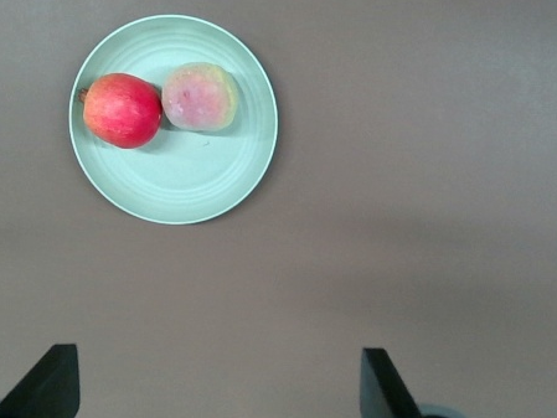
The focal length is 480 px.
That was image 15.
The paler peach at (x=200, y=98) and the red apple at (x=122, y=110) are 3.1 inches apart.
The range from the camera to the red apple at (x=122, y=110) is 18.3 inches.
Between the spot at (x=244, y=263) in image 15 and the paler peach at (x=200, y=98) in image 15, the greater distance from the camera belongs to the spot at (x=244, y=263) in image 15.
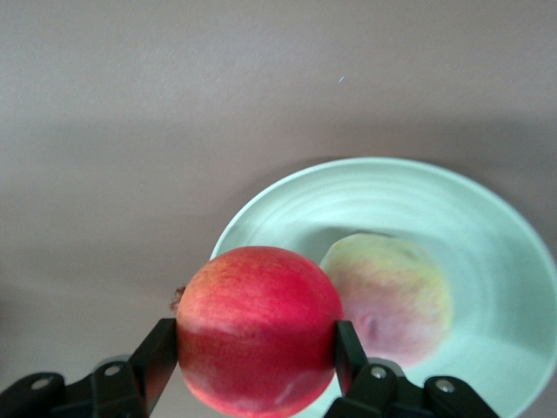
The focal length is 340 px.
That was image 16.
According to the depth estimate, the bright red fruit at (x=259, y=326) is 5.2 inches from the camera.
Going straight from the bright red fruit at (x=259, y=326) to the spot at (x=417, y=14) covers 7.3 inches.
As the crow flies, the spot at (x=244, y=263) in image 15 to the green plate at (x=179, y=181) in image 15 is 4.9 inches.
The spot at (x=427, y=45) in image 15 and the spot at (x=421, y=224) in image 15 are 8.1 inches apart.
